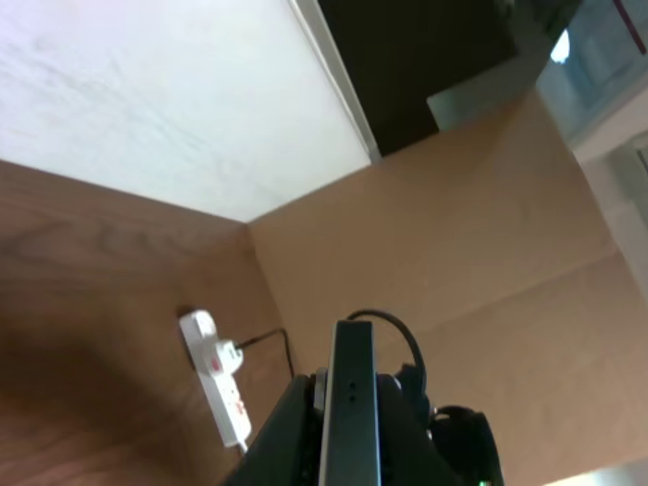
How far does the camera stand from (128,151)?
581 millimetres

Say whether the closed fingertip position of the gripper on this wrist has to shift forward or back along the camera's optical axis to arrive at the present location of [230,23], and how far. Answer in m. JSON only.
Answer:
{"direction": "forward", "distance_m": 0.329}

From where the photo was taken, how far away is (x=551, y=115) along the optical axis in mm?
948

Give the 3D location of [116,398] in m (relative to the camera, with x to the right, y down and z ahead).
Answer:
(-0.233, 0.176, 0.503)

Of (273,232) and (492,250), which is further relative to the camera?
(273,232)

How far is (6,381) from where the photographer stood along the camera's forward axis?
0.395m

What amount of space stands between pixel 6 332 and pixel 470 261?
836mm

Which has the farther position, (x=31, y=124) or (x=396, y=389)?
(x=31, y=124)

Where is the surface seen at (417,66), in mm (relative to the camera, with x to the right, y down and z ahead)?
(187, -348, 857)

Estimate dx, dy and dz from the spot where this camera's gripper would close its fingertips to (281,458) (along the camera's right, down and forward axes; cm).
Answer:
(-1.0, -0.3, -3.3)

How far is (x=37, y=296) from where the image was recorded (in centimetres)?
46.3

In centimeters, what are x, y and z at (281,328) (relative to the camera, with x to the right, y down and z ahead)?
(-10.0, 20.6, 106.3)

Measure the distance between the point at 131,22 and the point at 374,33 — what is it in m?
0.410

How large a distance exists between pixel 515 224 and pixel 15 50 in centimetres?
90.0

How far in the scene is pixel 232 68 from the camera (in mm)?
493

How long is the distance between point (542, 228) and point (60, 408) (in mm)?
907

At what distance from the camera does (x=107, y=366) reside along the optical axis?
0.509 m

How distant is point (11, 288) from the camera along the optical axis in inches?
17.28

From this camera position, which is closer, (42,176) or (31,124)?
(31,124)

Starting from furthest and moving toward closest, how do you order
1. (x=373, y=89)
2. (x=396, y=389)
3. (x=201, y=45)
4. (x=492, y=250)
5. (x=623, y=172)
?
(x=623, y=172), (x=492, y=250), (x=373, y=89), (x=201, y=45), (x=396, y=389)

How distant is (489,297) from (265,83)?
0.679 metres

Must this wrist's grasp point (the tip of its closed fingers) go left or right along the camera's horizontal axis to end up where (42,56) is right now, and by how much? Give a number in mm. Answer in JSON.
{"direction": "left", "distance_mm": 239}

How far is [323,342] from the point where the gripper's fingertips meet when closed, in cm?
97.1

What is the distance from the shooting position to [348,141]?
0.854 m

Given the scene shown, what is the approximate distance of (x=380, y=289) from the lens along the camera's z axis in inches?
40.18

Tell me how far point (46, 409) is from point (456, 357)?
0.783 meters

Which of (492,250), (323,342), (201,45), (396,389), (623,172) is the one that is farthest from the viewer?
(623,172)
